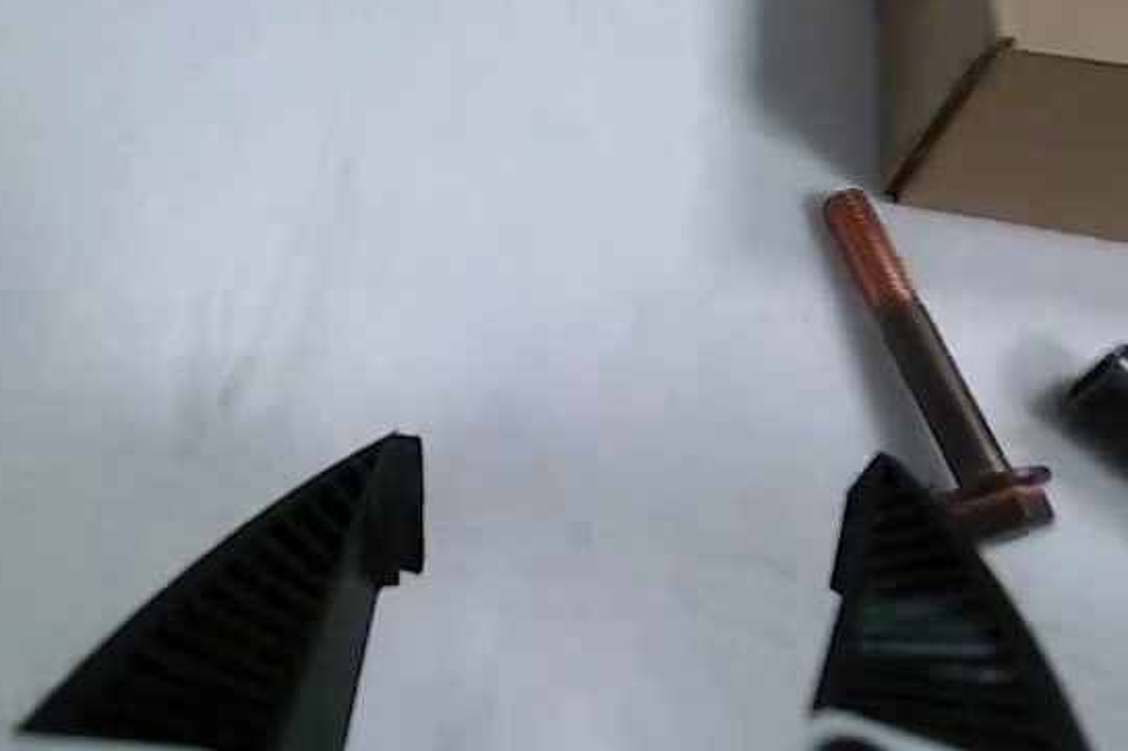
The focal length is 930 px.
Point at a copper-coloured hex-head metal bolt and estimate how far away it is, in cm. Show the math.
Pixel: (1000, 499)
Edge pixels: (838, 247), (1025, 529)
Span in pixels = √((1025 − 838)² + (529 − 247)²) = 338 px
Real span ≈ 6.7 cm
Depth = focal length × real span ÷ span in pixels = 930 × 6.7 ÷ 338 = 18.4 cm
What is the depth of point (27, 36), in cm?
23.6
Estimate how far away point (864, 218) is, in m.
0.198
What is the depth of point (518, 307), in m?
0.200
